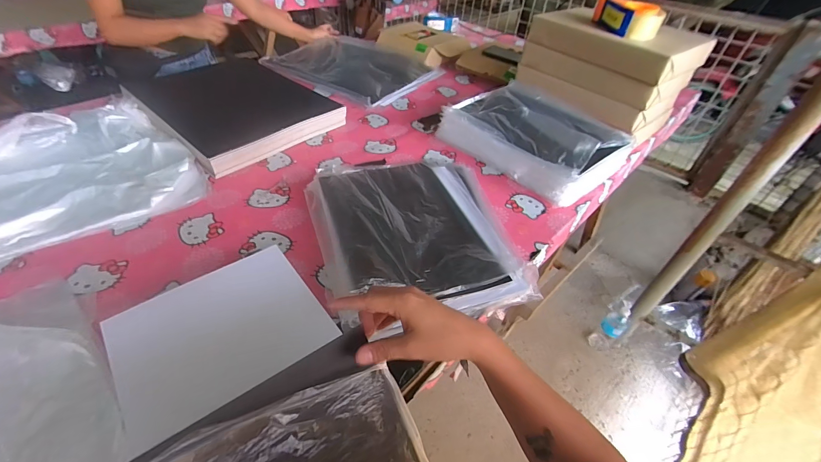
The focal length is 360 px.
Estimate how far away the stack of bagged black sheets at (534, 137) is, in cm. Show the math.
Edge pixels: (444, 107), (604, 181)
Physical span ≈ 44.3 cm
Span in pixels = √((604 - 444)² + (181 - 107)²) = 176 px
Distance = focal length · physical span / span in pixels = 360 · 44.3 / 176 = 90.6 cm
